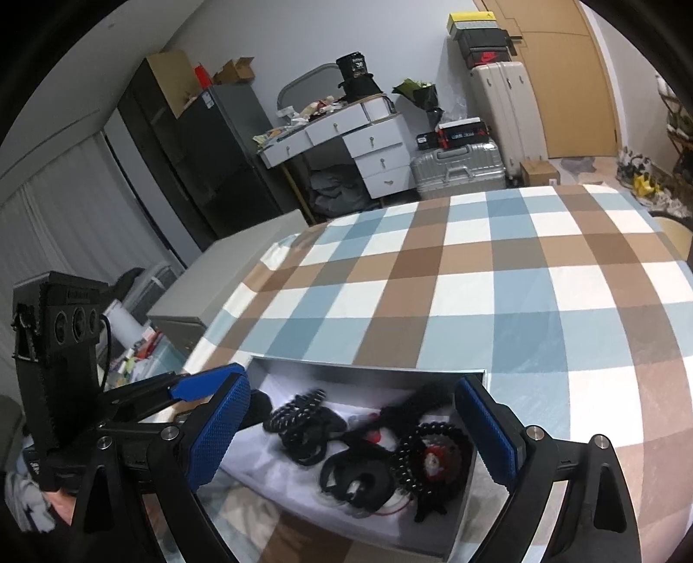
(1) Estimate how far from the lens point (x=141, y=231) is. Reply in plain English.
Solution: I'd say 246.9 cm.
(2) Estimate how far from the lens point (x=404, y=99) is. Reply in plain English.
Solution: I'd say 142.0 cm.
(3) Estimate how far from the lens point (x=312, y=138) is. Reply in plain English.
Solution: I'd say 143.3 cm.
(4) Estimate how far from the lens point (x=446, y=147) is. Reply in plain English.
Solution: I'd say 109.8 cm.
